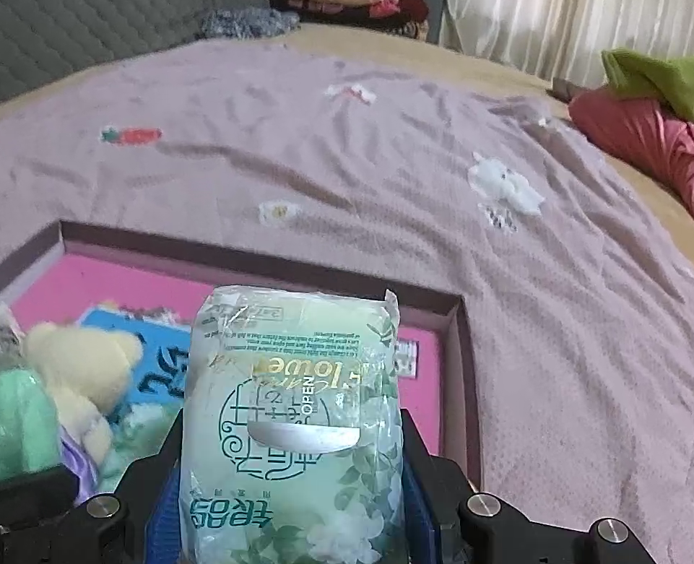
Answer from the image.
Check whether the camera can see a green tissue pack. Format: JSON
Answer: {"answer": true}
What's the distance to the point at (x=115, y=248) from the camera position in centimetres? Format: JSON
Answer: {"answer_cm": 29.4}
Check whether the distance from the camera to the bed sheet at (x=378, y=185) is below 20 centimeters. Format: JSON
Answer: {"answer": false}
